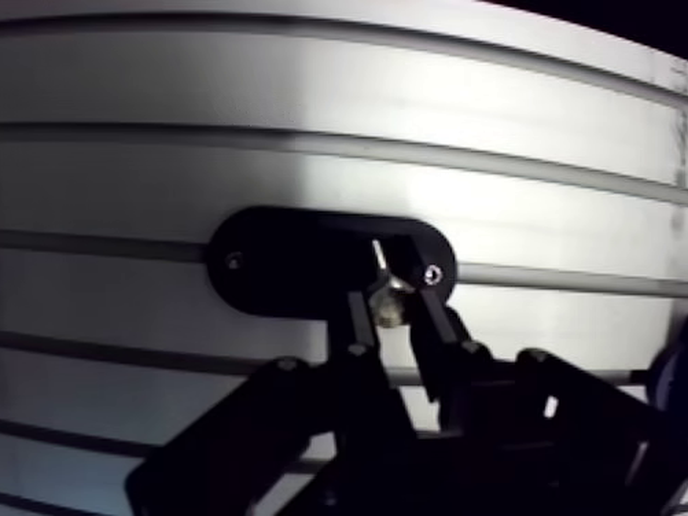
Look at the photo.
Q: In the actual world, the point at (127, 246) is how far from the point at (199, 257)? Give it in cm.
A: Somewhere around 3.4 cm.
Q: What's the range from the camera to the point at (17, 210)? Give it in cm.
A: Around 20.5 cm.
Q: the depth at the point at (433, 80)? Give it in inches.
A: It's about 8.5 in away.
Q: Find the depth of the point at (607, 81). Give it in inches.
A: Estimated at 9.0 in.
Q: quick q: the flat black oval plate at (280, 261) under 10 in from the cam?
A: Yes.
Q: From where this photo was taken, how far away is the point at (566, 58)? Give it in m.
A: It's 0.220 m away.
